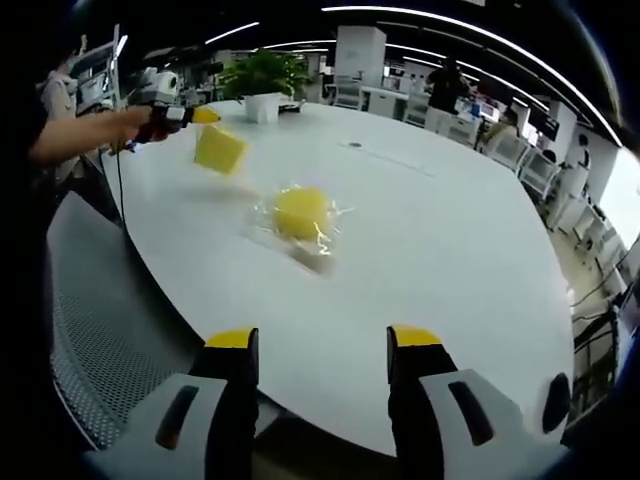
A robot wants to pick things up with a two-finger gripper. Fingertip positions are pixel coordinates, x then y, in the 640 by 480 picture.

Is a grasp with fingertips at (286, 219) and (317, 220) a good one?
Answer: No

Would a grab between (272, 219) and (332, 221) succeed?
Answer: Yes

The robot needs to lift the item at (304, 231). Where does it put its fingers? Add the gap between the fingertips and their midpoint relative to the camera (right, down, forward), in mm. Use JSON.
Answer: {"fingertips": [[271, 218], [331, 217]], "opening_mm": 90, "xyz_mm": [-30, -27, 314]}

